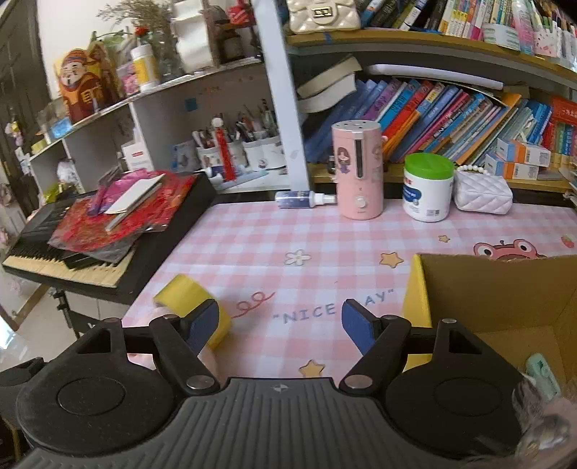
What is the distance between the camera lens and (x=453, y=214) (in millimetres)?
426

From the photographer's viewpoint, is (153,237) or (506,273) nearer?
(506,273)

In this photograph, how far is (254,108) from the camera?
73.1 cm

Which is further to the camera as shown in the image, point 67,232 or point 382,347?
point 67,232

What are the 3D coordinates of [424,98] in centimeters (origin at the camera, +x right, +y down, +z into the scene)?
(30.4, -29.5, 44.6)

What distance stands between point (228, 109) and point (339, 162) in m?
0.51

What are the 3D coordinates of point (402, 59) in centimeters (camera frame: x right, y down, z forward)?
(25.4, -36.9, 41.9)

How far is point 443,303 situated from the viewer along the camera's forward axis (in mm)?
221

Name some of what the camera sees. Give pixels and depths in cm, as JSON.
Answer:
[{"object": "yellow cardboard box", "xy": [418, 299], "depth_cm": 17.5}, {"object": "green lid", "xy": [428, 166], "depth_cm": 38.5}]

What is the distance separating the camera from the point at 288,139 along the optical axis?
49.3 centimetres

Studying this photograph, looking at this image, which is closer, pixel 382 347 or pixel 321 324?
pixel 382 347

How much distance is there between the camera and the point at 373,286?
336 mm

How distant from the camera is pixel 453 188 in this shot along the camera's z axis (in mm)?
424

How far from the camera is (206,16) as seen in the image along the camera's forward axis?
13.35 inches

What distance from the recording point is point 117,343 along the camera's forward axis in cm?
6.5

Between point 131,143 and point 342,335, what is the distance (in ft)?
2.62

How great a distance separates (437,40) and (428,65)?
9.4 centimetres

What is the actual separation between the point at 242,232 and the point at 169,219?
0.14 metres
